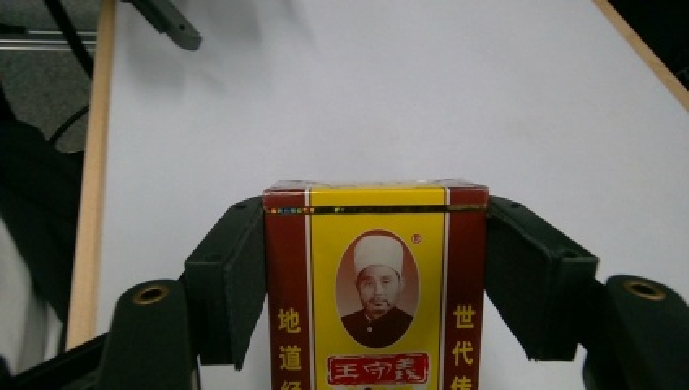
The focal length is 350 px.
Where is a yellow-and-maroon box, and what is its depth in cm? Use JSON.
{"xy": [376, 246], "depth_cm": 8.7}
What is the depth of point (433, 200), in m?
0.086
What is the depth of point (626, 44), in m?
0.387
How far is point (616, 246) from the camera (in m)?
0.252
